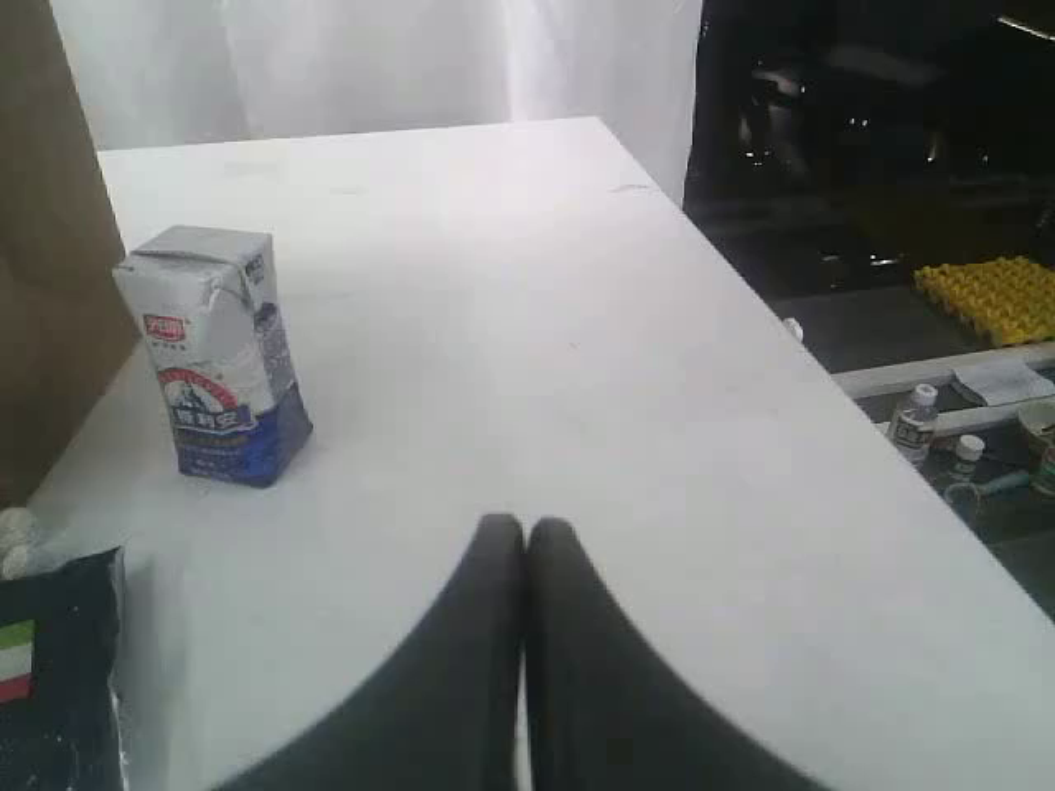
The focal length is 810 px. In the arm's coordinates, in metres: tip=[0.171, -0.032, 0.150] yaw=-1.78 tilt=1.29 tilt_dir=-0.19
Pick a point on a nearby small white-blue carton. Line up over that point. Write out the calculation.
Nearby small white-blue carton: pixel (216, 353)
Going straight down, the gripper lands: below the image
Gap right in the image: about -0.123 m
Gap up in the image: about 0.177 m
Image right, in the arm's axes = (cos(yaw), sin(yaw)) = (cos(-1.78), sin(-1.78)) = (-0.208, -0.978)
Image up, in the arm's axes = (-sin(yaw), cos(yaw)) = (0.978, -0.208)
Move = gap right * image right + gap up * image up = -0.123 * (-0.208, -0.978) + 0.177 * (0.978, -0.208) = (0.199, 0.083) m
Goal = tip + move = (0.171, -0.032) + (0.199, 0.083) = (0.370, 0.051) m
Distance to move = sqrt(0.199^2 + 0.083^2) = 0.216 m
Lined up already (within 0.02 m)? 0.216 >= 0.02, so no
